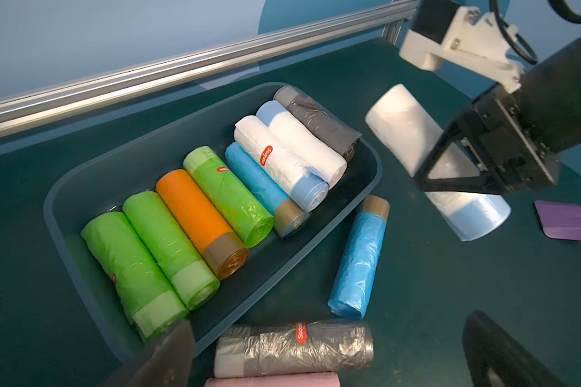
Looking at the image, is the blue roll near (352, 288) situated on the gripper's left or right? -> Right
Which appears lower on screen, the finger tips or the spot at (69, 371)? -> The spot at (69, 371)
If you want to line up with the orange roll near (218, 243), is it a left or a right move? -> Left
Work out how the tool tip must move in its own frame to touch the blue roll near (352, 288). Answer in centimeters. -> 3.1 cm to the right, 15.9 cm down, 14.9 cm forward
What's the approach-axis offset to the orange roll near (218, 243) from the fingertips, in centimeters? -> ~17.0 cm
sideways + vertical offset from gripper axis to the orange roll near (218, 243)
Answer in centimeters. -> 11.7 cm to the left, 11.7 cm down
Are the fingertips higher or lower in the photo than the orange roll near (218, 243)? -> Lower
